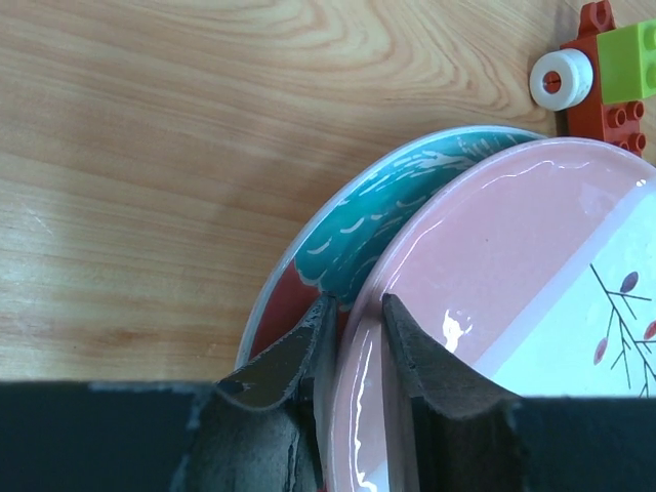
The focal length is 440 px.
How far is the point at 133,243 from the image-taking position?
0.147m

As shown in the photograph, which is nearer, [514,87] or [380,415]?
[380,415]

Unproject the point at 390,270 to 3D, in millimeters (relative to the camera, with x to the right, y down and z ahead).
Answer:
(20, 8, 139)

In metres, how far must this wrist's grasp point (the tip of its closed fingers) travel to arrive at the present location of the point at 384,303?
0.020

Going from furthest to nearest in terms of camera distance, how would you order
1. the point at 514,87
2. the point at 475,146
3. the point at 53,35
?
the point at 514,87
the point at 475,146
the point at 53,35

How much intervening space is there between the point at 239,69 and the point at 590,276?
160mm

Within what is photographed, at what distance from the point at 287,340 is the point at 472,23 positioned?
0.560 feet

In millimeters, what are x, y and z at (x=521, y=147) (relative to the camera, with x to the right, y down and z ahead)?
(70, -36, 155)

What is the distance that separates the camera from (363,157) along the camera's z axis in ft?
0.587

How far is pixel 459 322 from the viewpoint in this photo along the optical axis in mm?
157

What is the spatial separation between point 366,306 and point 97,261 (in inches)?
3.34

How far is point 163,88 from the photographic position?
145mm

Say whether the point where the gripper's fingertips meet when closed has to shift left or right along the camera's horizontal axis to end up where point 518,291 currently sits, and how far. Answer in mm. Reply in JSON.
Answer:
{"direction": "right", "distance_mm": 63}

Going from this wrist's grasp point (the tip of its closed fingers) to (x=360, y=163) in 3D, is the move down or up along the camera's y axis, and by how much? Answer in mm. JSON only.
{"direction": "up", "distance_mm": 52}

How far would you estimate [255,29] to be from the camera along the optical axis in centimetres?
15.5

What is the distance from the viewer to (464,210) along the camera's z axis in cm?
15.1

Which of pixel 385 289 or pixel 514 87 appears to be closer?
pixel 385 289

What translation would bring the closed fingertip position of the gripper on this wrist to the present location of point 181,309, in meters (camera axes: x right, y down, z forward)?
(-0.061, 0.003, 0.007)

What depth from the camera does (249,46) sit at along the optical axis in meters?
0.155

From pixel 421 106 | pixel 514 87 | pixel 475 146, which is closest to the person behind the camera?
pixel 475 146

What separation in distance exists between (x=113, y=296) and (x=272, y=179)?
0.214 feet

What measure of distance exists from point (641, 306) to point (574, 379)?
0.049 meters

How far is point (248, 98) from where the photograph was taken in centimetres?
15.7

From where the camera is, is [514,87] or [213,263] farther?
[514,87]

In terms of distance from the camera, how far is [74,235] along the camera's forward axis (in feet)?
0.458

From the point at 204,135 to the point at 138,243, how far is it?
41 millimetres

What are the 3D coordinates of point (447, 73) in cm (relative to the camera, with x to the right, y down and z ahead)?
(5.3, -7.6, 19.2)
